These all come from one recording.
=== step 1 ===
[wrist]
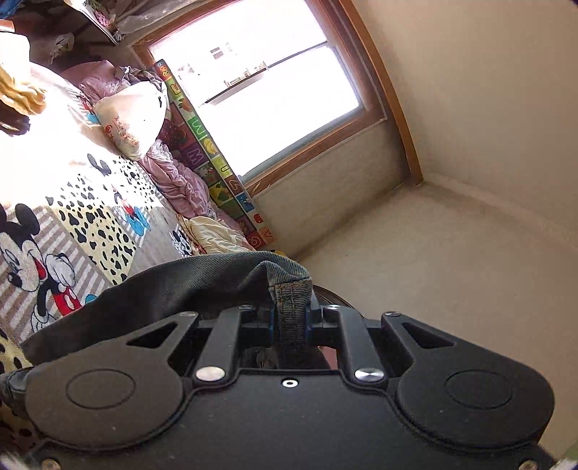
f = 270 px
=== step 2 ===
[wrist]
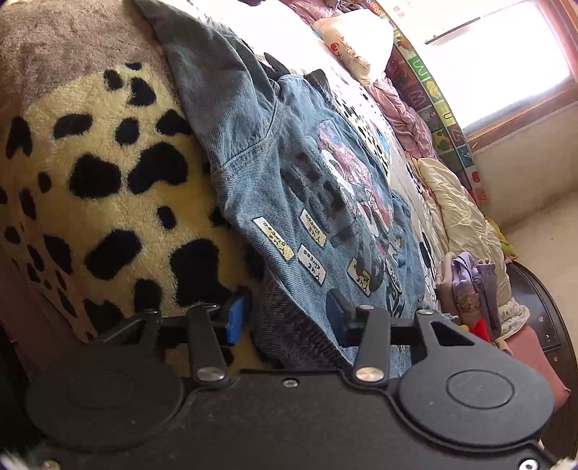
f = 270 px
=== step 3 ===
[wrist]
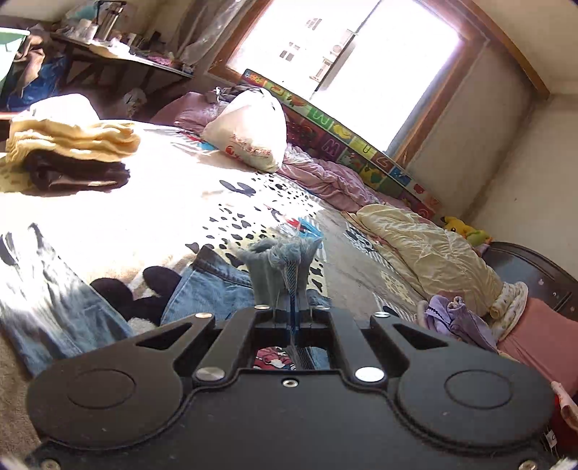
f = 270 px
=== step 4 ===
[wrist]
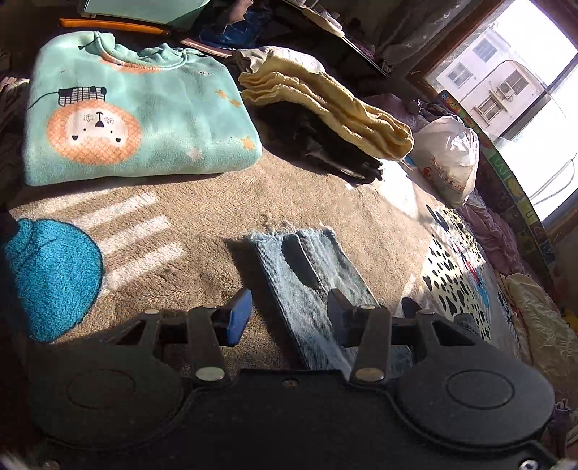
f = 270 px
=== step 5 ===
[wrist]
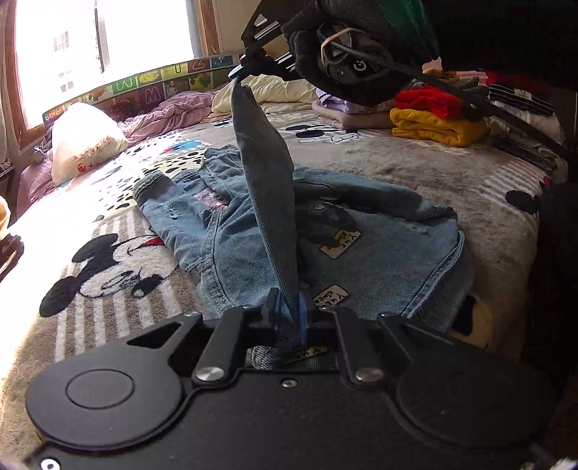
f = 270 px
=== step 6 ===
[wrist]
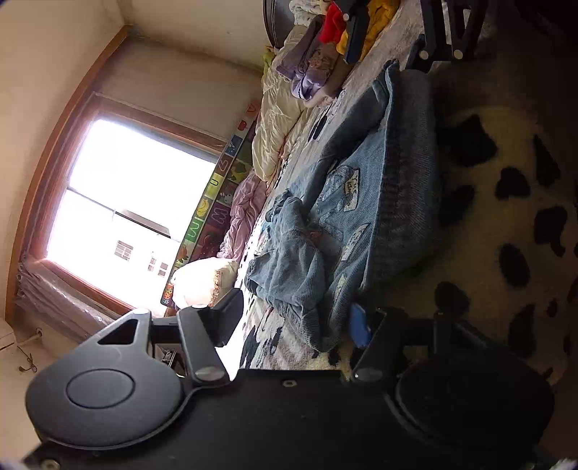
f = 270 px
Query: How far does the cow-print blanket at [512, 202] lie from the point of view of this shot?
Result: ~9cm.
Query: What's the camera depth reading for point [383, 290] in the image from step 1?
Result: ~167cm.
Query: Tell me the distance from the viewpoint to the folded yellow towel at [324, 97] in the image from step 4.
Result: ~33cm.
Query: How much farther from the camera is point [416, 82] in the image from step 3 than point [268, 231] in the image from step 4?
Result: 132cm.
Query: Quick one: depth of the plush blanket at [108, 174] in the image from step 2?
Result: ~11cm.
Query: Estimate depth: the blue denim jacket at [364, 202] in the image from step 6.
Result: ~18cm.
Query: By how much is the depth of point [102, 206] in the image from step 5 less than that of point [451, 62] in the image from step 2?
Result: 88cm.
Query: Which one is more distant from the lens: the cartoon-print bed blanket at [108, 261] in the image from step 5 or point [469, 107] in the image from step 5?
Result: Point [469, 107] in the image from step 5.
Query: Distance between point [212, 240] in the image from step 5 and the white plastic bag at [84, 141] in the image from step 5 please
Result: ~106cm.
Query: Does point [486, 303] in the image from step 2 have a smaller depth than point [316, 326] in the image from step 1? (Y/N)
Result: N.
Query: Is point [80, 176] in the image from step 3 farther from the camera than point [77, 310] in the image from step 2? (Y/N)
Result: Y.
